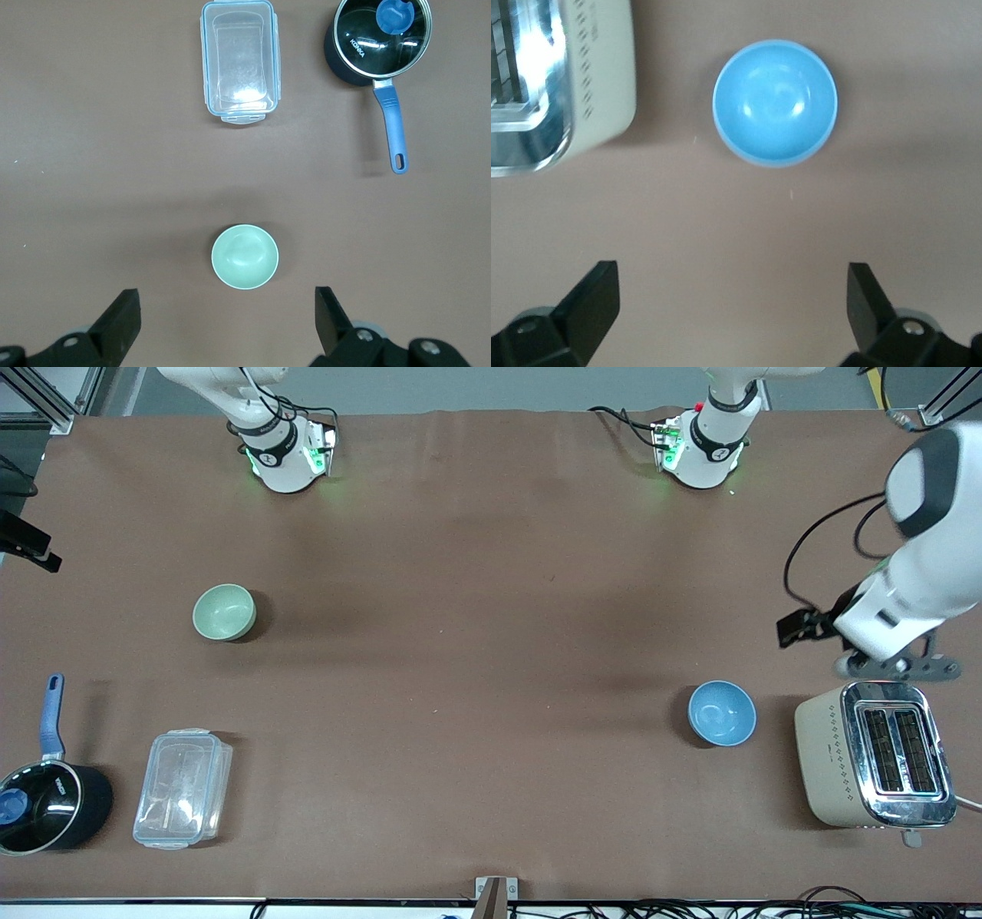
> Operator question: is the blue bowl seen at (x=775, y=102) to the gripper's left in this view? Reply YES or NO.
NO
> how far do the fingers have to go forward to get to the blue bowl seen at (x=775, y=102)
30.0 cm
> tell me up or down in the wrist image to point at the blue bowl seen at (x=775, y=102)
up
